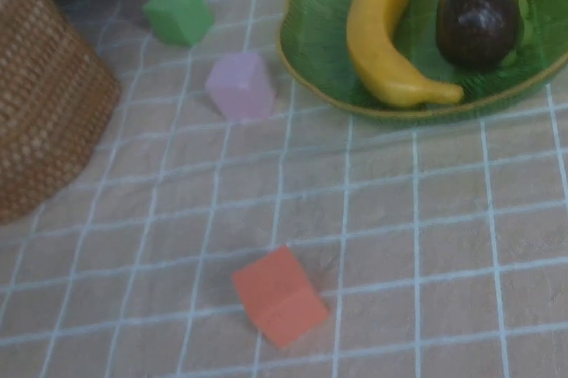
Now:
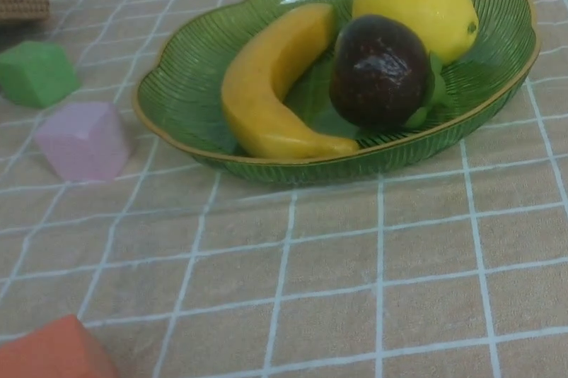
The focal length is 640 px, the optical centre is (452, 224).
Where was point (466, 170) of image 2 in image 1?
[551, 108]
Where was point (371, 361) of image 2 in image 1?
[491, 273]
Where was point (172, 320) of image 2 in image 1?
[342, 241]
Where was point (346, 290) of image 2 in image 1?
[466, 217]
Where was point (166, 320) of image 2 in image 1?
[338, 241]
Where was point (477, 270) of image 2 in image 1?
[565, 200]
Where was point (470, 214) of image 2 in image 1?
[556, 150]
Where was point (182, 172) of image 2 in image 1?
[320, 112]
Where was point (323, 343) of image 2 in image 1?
[455, 259]
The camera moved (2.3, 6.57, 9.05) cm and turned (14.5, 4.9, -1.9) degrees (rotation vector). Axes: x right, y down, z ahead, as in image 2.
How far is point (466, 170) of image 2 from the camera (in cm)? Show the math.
In image 1: (551, 108)
Lens distortion: small
Without the rotation = (551, 108) rotated by (-14.5, -4.9, 1.9) degrees = (495, 274)
Disparity in y = 274 - 170 = 104 px
Pixels from centre = 274 - 224 = 50 px
Depth = (focal length · move down - pixels from centre · move ahead) / disparity = (640 · 6.57 - 50 · 9.05) / 104 = (4204.8 - 452.5) / 104 = 3752.3 / 104 = 36.1 cm
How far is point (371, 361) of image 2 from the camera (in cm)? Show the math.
In image 1: (491, 273)
Lens distortion: small
Without the rotation = (491, 273) rotated by (-14.5, -4.9, 1.9) degrees = (432, 443)
Disparity in y = 443 - 361 = 82 px
Pixels from centre = 443 - 224 = 219 px
Depth = (focal length · move down - pixels from centre · move ahead) / disparity = (640 · 6.57 - 219 · 9.05) / 82 = (4204.8 - 1981.95) / 82 = 2222.85 / 82 = 27.1 cm
